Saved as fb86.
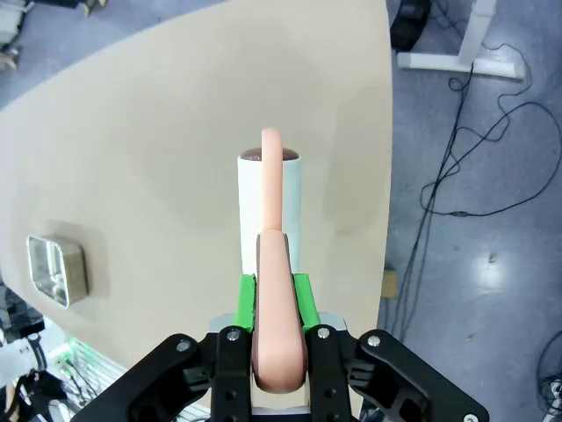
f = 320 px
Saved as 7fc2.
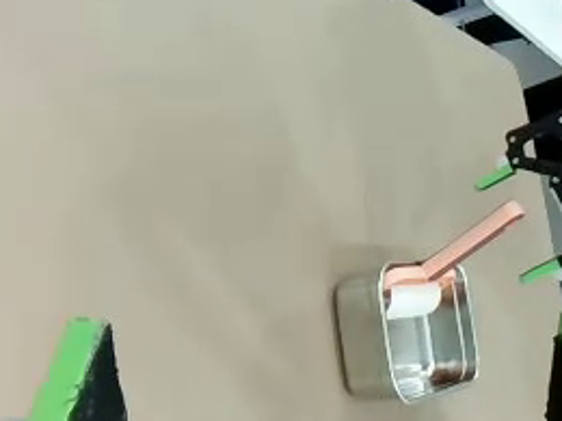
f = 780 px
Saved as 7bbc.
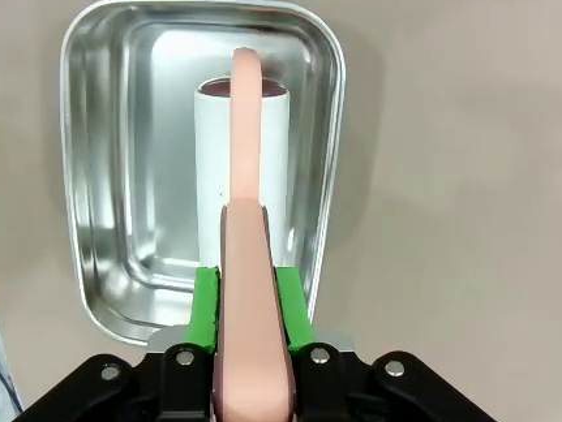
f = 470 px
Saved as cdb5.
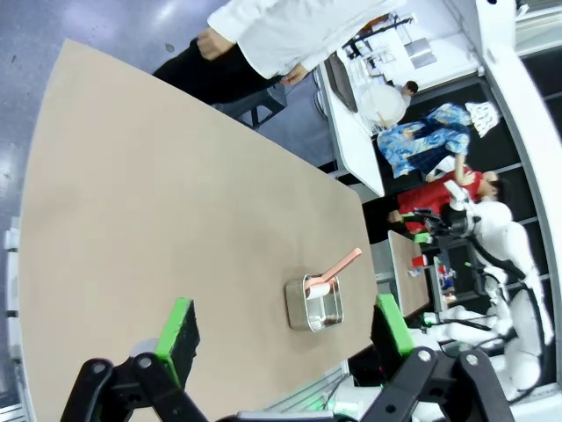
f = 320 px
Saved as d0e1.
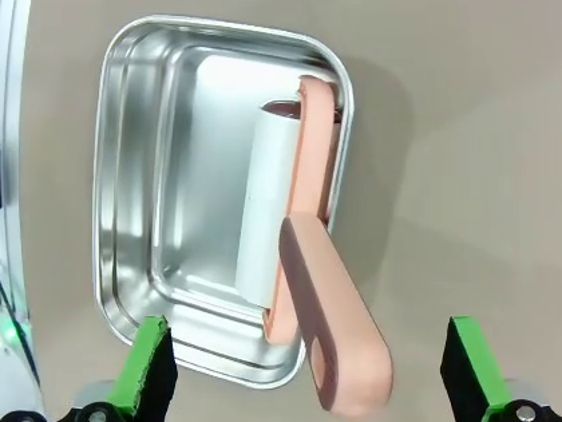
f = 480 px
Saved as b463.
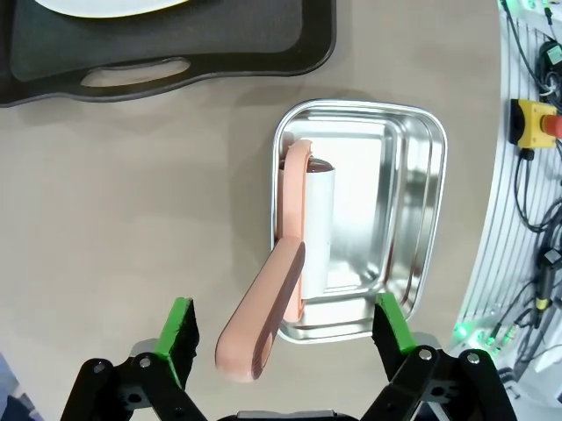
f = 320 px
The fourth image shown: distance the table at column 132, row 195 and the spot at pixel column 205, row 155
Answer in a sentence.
Going straight from the table at column 132, row 195 to the spot at pixel column 205, row 155 covers 186 millimeters.
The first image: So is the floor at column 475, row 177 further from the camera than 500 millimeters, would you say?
Yes
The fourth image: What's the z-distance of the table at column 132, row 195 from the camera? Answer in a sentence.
From the lens, the table at column 132, row 195 is about 425 millimeters away.
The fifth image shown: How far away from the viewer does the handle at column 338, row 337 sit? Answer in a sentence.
From where the picture was taken, the handle at column 338, row 337 is about 125 millimeters away.
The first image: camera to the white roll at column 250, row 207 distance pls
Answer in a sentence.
From where the picture was taken, the white roll at column 250, row 207 is about 200 millimeters away.
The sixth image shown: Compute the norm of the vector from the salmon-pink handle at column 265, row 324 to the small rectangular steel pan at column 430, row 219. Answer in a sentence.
The distance from the salmon-pink handle at column 265, row 324 to the small rectangular steel pan at column 430, row 219 is 163 millimeters.
